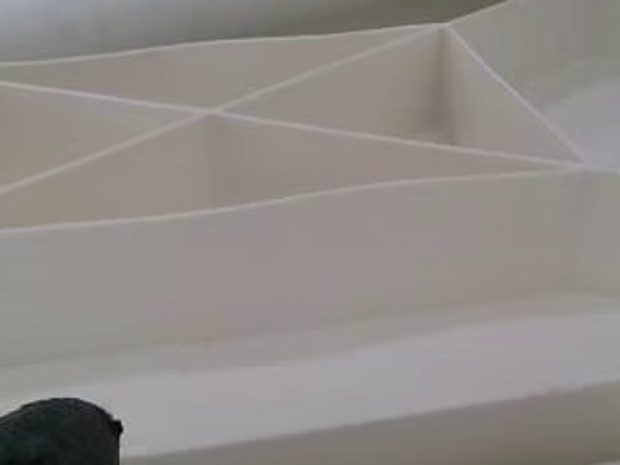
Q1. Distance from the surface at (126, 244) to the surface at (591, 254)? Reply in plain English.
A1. 97mm

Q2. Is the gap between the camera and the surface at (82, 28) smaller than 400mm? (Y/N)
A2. Y

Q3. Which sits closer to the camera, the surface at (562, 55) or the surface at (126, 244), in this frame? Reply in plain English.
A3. The surface at (126, 244) is nearer.

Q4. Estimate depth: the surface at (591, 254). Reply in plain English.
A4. 182mm or so.

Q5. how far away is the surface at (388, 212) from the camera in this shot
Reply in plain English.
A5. It's about 170mm away.

